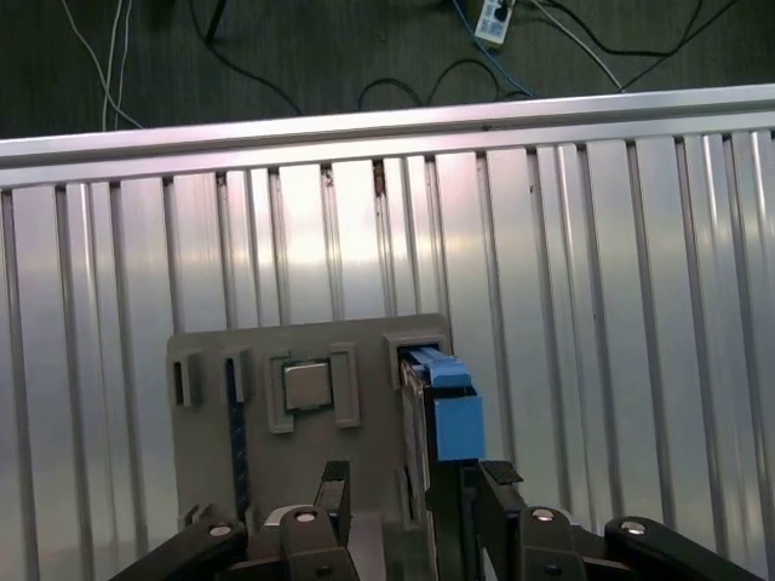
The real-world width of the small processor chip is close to 0.032 m.
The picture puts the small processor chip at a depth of 0.343 m.
